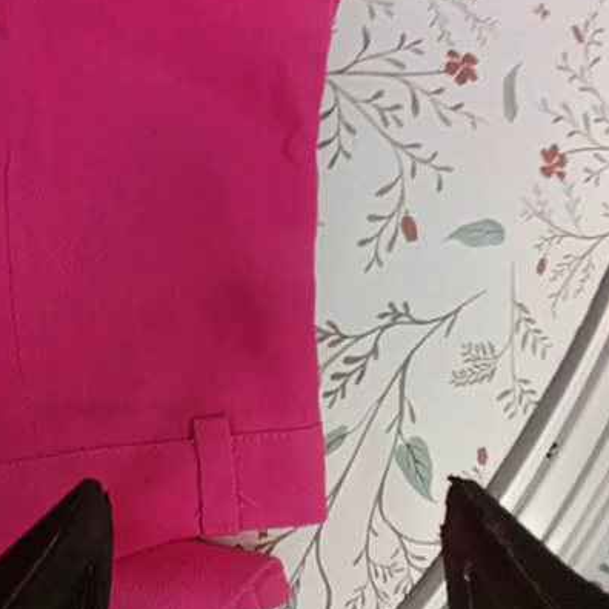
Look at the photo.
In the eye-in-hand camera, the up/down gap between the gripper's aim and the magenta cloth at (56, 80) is 0.067 meters up.
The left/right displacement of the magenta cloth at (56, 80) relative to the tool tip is 0.075 meters to the left.
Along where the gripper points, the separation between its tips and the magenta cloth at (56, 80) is 0.106 meters.
